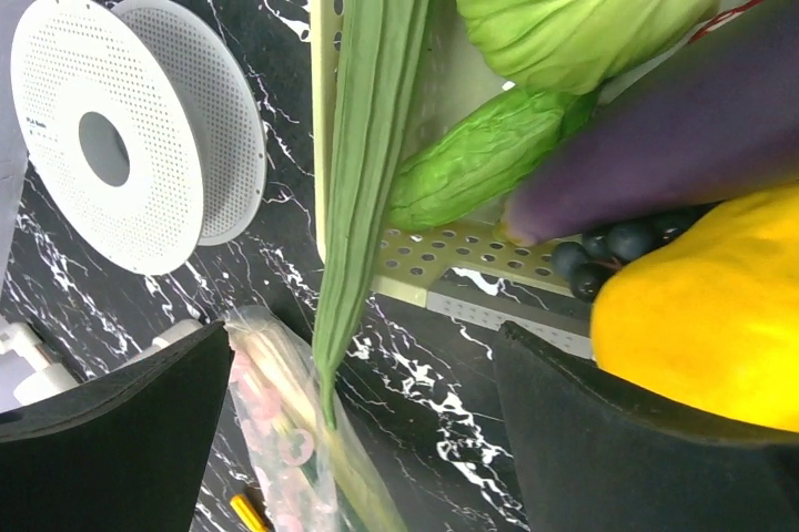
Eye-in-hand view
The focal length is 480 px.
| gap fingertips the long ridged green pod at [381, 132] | 4.1 inches. |
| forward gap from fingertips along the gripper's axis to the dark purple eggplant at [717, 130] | 1.4 inches. |
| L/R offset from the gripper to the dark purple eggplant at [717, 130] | 4.1 inches right. |
